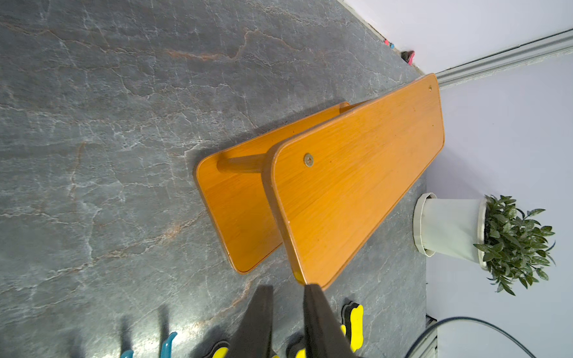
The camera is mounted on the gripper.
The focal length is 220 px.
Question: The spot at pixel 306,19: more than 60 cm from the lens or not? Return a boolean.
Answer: False

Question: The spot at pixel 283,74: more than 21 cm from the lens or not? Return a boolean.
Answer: True

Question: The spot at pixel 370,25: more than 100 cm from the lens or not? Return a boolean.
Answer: False

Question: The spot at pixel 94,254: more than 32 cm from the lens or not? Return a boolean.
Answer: False

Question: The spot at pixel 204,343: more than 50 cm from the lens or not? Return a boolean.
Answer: False

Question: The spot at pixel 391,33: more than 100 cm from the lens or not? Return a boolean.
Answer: False

